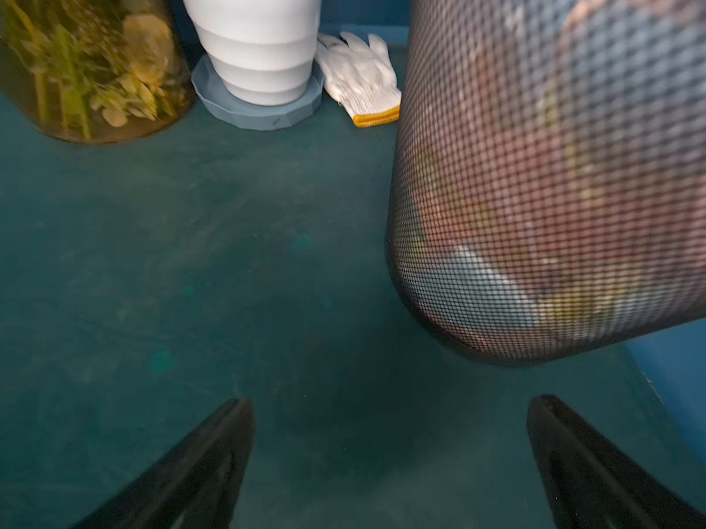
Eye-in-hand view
Relative to where the jaws point in the wrist view, the white pot near (253, 50) is 12.3 centimetres up.
The horizontal offset in the image from the tool tip to the white pot near (253, 50) is 11.6 centimetres left.
To bring the tool in line with the white glove near (361, 82), nudge it left.
Looking through the wrist camera, the vertical separation between the gripper's forward line and the white glove near (361, 82) is 10.3 centimetres up.
